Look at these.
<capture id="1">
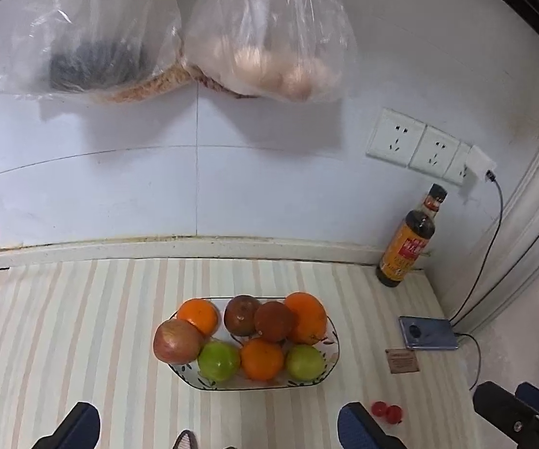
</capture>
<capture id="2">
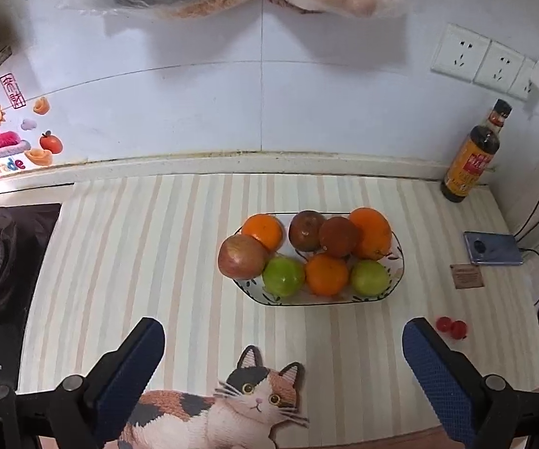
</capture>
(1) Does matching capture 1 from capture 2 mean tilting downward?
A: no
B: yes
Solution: A
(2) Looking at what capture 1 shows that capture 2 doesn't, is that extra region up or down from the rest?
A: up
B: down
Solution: A
